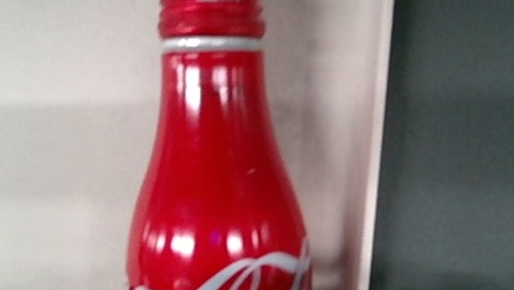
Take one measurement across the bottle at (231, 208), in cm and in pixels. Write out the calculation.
True size ≈ 4.6 cm
Edges: (135, 208), (298, 208)
Size in the image = 298 - 135 = 163 px
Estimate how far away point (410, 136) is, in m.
0.176
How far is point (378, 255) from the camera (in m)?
0.181
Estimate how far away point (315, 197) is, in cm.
18.1
